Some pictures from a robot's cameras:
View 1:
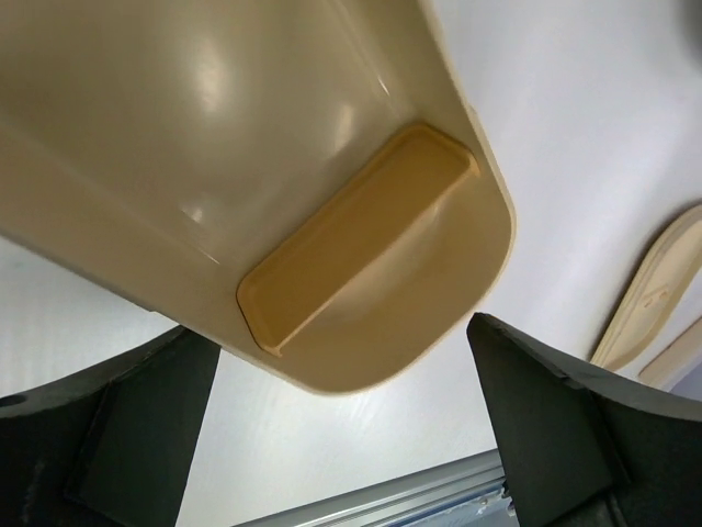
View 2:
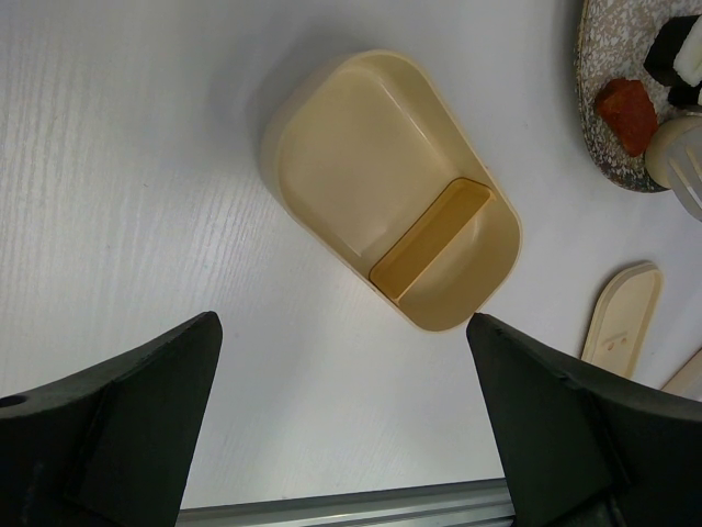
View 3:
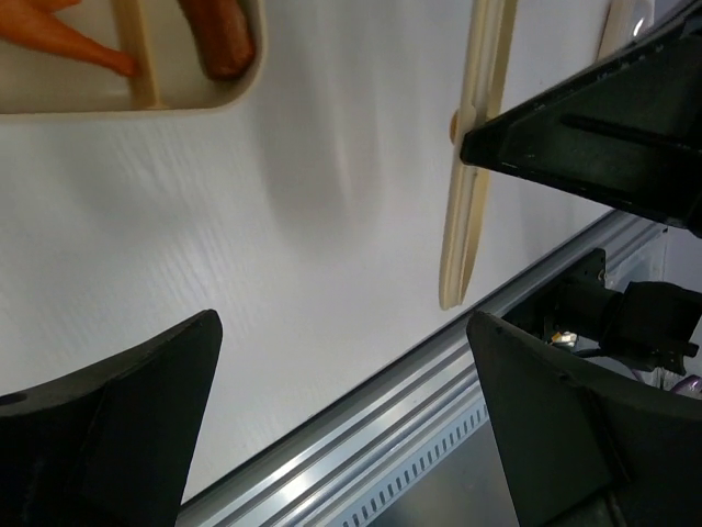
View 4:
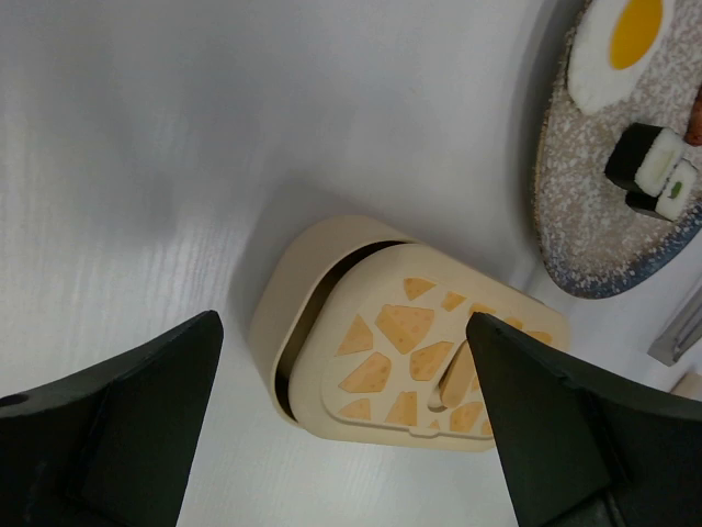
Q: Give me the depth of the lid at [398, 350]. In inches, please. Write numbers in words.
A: Eight inches.
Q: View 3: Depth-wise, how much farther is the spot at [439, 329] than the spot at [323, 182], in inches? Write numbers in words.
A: Four inches.
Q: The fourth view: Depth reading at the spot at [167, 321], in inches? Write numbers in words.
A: Eight inches.
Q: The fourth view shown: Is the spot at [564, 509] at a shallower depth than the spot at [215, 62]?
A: Yes.
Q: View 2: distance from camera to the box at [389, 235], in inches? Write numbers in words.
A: Twelve inches.
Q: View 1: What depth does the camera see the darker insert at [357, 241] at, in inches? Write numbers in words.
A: Six inches.
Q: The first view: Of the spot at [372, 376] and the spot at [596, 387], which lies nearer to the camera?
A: The spot at [596, 387].
